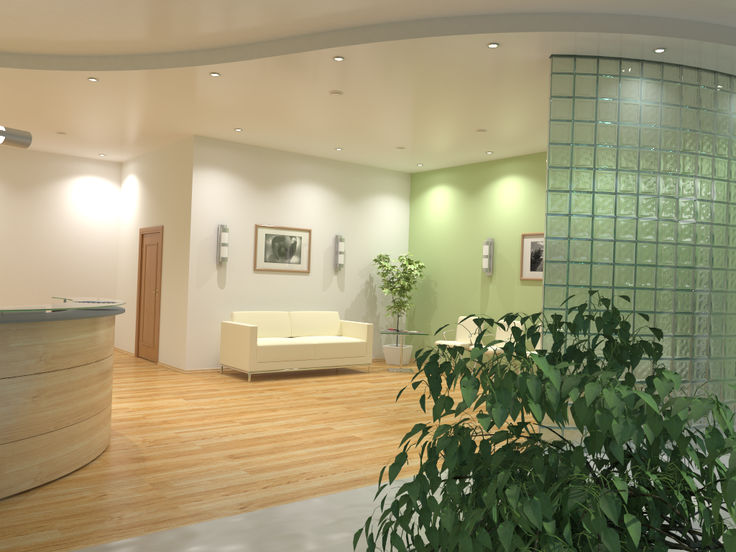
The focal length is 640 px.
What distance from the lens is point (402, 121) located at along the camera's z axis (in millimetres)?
7818

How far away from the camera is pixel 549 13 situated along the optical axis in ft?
16.1

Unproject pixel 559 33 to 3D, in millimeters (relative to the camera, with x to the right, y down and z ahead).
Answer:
(1483, -1878, 4934)

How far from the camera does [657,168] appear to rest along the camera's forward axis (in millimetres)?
5474

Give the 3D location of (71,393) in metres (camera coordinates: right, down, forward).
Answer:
(-1.99, 0.79, 4.27)

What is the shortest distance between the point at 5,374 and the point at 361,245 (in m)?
7.41

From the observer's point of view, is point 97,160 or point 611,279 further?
point 97,160

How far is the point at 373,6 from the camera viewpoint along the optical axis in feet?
16.1

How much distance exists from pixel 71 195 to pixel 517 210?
294 inches

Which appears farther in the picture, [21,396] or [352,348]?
[352,348]

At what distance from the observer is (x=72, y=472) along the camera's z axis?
435cm

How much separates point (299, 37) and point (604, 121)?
8.93 ft

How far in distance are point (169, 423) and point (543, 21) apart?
471cm

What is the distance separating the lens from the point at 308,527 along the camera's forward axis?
3534 millimetres

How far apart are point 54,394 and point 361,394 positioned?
4209mm

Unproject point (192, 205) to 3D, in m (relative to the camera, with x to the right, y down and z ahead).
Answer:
(-2.46, -0.99, 8.94)

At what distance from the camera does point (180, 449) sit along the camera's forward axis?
16.5 ft

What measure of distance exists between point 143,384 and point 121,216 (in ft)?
14.6

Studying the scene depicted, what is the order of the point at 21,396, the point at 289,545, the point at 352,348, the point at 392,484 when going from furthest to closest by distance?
the point at 352,348
the point at 392,484
the point at 21,396
the point at 289,545

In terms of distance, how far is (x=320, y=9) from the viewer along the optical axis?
5012 mm

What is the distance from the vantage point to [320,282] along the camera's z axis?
10.3m

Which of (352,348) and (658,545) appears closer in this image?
(658,545)

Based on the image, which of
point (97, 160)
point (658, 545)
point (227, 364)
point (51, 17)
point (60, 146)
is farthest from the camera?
point (97, 160)
